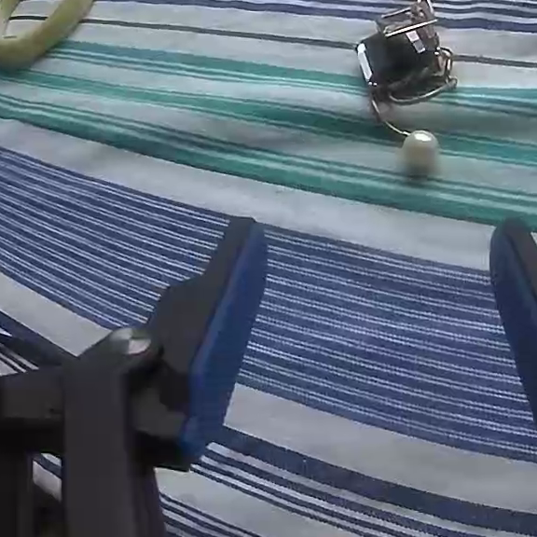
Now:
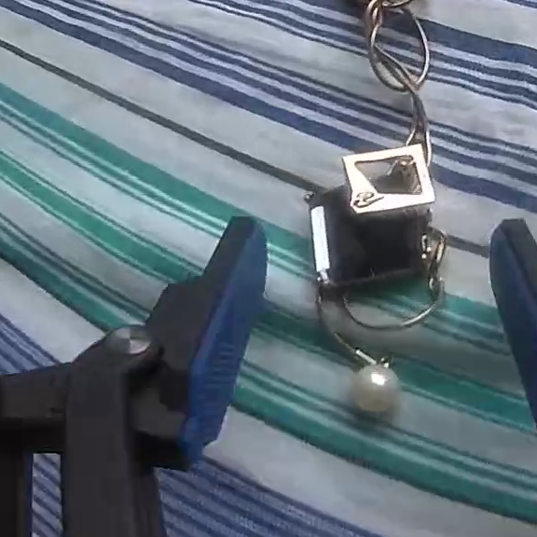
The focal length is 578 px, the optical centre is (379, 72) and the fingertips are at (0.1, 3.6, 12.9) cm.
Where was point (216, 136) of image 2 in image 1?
[286, 34]
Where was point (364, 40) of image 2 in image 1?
out of view
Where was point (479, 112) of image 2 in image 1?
out of view
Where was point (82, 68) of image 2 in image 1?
[177, 20]
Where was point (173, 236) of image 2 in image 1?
[270, 93]
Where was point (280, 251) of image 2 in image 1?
[341, 84]
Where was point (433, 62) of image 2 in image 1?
out of view
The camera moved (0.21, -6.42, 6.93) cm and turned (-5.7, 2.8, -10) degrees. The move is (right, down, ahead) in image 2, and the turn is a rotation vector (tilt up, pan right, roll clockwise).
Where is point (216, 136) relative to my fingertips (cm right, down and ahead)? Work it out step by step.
Match in image 1: (286, 34)
Lens distortion: small
Without the rotation = (286, 34) rotated by (5.7, -2.8, 10) degrees = (269, -43)
Disparity in y = -43 - 136 = -179 px
Pixels from centre = -43 - 72 = -115 px
Depth = (focal length × move down - pixels from centre × move ahead) / disparity = (578 × (-6.42) - (-115) × 6.93) / (-179) = (-3710.76 - (-796.95)) / (-179) = -2913.81 / (-179) = 16.3 cm
Right of the camera ≈ -4.8 cm
Down from the camera ≈ 1.9 cm
Offset = (right, down, depth) - fingertips = (-4.8, 1.9, 16.3) - (0.1, 3.6, 12.9) = (-4.9, -1.7, 3.4) cm
If I closed now, would that point be between the fingertips? no
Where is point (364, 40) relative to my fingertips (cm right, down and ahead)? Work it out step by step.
Match in image 1: out of view, so can't triangulate
Depth ≈ 17.5 cm
Right of the camera = (x - centre x) × depth / focal length = (364 - 379) × 17.5 / 578 = -0.5 cm
Down from the camera = (y - centre y) × depth / focal length = (40 - 72) × 17.5 / 578 = -1.0 cm
Offset = (right, down, depth) - fingertips = (-0.5, -1.0, 17.5) - (0.1, 3.6, 12.9) = (-0.6, -4.6, 4.6) cm
If I closed now, would that point be between the fingertips? no
